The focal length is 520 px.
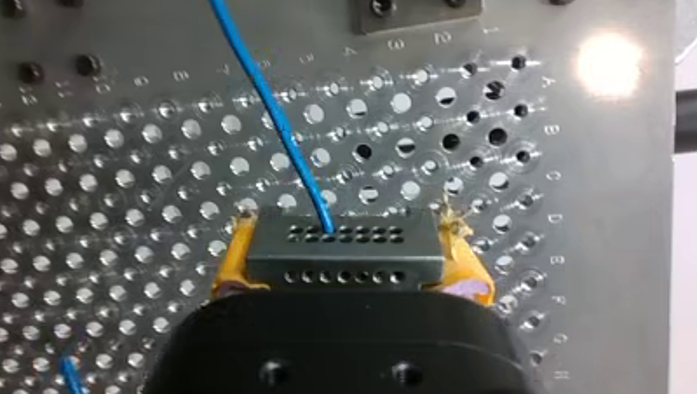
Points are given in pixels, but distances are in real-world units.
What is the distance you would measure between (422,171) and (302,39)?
82 mm

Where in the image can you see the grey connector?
(340, 244)

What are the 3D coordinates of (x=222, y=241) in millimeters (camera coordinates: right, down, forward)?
(-65, 23, 269)

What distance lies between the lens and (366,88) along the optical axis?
9.53 inches

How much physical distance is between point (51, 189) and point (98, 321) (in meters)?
0.076

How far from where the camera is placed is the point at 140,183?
26.6 centimetres

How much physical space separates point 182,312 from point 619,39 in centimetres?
24.9

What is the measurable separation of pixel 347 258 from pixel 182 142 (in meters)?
0.175

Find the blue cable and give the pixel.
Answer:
(272, 103)

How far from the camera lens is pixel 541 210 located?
0.258 meters

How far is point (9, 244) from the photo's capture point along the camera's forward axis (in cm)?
28.3

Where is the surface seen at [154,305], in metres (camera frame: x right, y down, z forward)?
(-0.105, 0.059, 0.281)

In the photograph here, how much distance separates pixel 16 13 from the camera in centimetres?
25.1

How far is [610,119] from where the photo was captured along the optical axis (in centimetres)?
24.4

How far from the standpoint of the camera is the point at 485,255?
0.878 feet

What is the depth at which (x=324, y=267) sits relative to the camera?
10.9 centimetres
